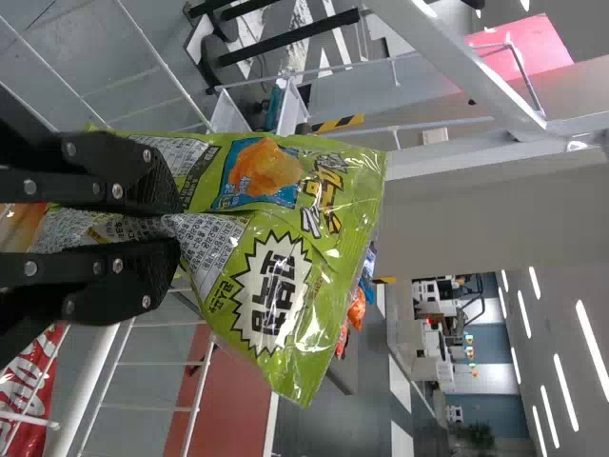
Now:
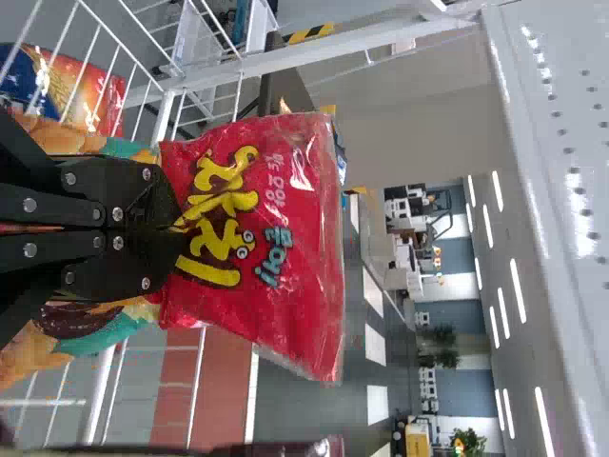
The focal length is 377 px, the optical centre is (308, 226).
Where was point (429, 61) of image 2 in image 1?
hidden
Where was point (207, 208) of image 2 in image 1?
moved
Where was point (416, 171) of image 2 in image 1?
[449, 261]
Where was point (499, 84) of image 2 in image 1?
out of view
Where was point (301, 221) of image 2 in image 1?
moved
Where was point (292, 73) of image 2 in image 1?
hidden
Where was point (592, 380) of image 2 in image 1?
out of view
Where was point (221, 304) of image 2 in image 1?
moved
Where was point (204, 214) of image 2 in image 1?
moved
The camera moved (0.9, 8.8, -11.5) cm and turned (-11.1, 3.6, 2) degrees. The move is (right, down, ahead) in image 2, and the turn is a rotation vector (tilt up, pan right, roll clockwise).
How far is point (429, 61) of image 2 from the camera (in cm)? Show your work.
Same point in image 1: hidden, so can't triangulate
Estimated depth ~ 174.2 cm
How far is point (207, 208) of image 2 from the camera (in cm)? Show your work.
Same point in image 1: it moved, so can't triangulate
Estimated depth ~ 14.7 cm
